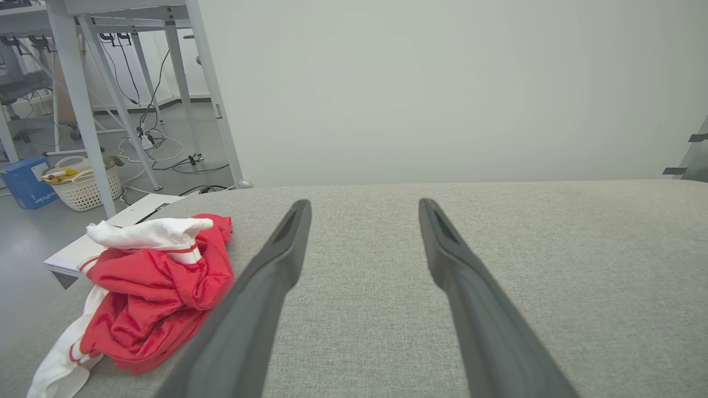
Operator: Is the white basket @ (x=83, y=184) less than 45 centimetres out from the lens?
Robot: No
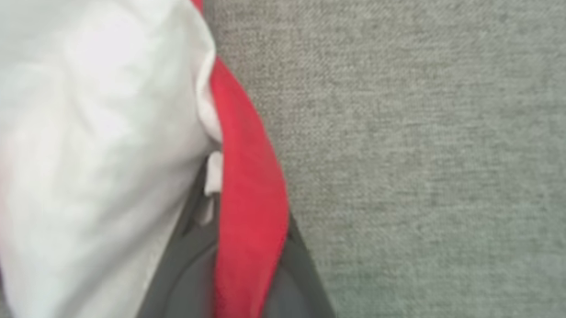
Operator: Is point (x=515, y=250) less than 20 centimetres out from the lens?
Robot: Yes
